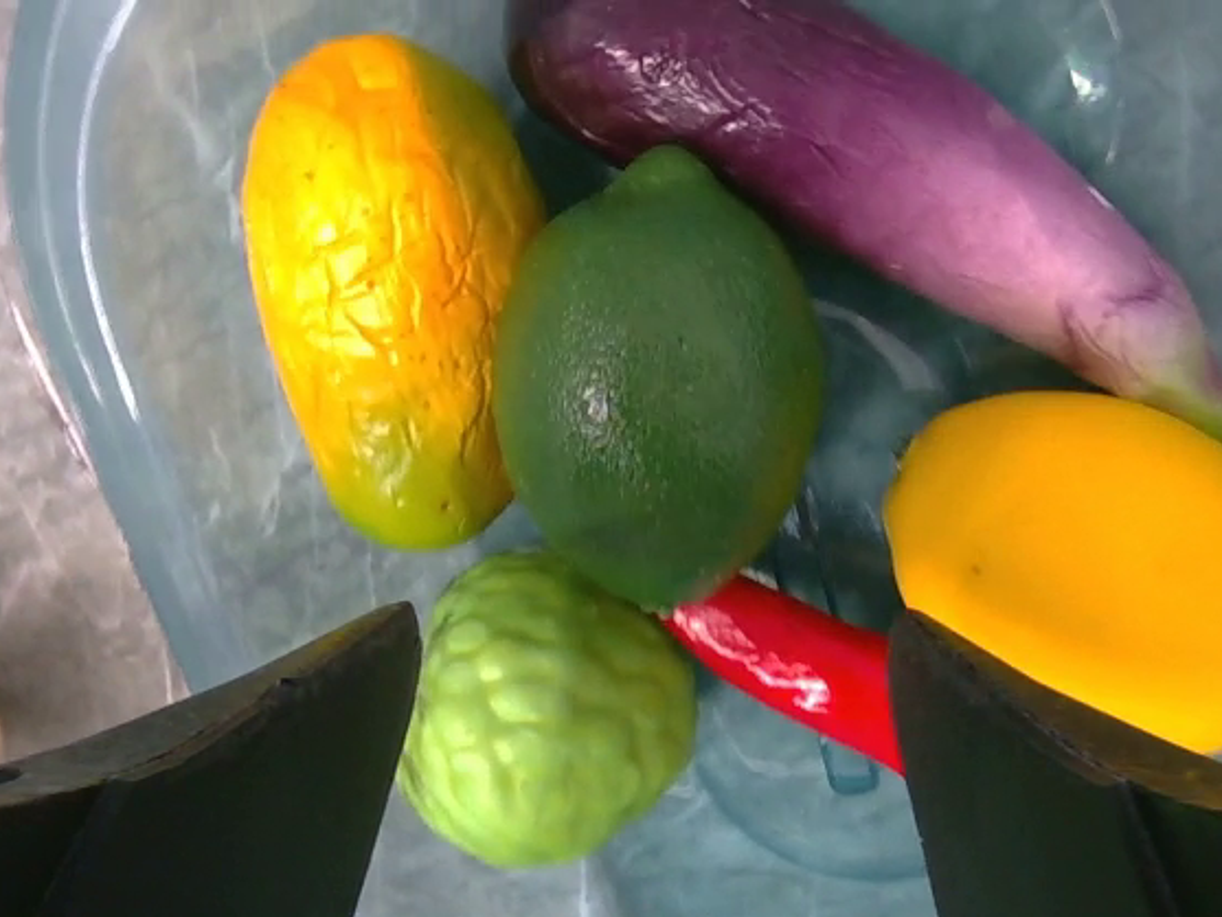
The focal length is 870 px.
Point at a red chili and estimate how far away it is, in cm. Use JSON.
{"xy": [815, 668], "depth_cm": 19.2}
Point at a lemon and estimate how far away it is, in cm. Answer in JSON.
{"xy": [1078, 531], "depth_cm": 15.2}
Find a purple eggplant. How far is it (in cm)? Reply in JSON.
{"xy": [863, 141], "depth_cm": 15.6}
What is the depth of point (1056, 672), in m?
0.157
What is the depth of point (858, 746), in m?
0.195
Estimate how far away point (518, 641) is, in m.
0.188
